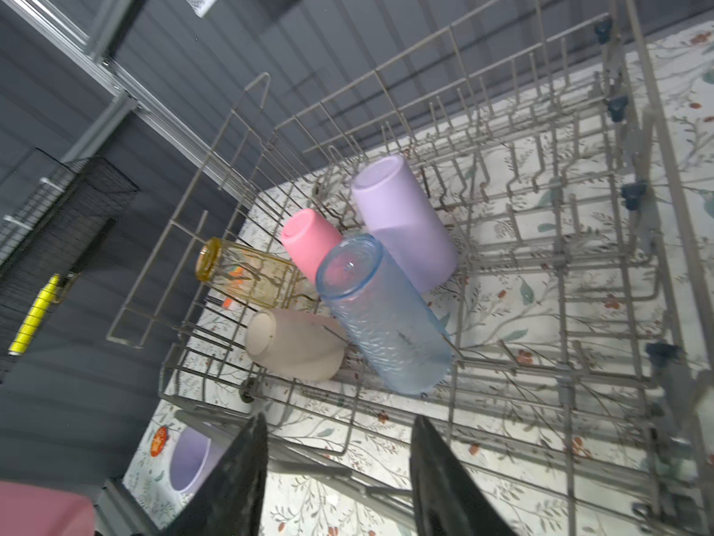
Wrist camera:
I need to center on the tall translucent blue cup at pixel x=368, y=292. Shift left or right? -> right
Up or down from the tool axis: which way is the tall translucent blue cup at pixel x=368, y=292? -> down
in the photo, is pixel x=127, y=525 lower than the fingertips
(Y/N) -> Y
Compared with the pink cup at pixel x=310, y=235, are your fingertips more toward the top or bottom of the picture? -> bottom
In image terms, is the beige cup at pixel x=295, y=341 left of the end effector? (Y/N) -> Y
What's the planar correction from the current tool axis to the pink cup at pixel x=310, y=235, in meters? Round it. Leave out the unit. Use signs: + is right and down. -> (-0.03, 0.06)
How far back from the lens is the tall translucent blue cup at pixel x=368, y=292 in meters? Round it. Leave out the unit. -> 0.23
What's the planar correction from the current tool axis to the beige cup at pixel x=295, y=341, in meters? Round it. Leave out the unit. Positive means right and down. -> (-0.04, 0.14)
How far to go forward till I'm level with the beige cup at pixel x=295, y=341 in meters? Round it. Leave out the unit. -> 0.20
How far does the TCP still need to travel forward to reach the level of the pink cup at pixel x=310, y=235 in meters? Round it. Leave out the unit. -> 0.29
